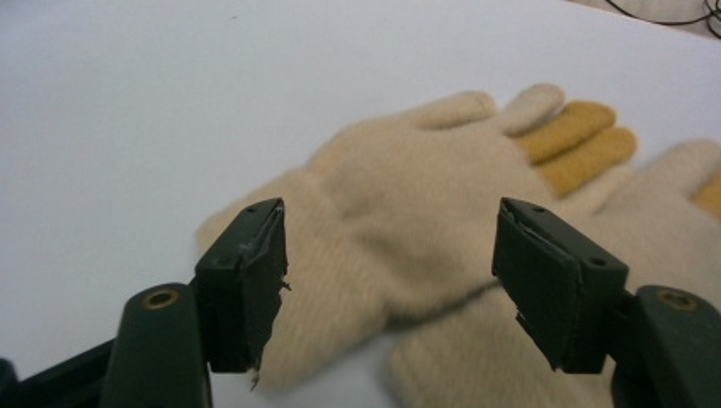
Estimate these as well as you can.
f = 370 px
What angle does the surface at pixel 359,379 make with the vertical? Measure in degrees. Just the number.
90
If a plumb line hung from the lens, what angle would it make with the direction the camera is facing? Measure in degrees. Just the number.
32
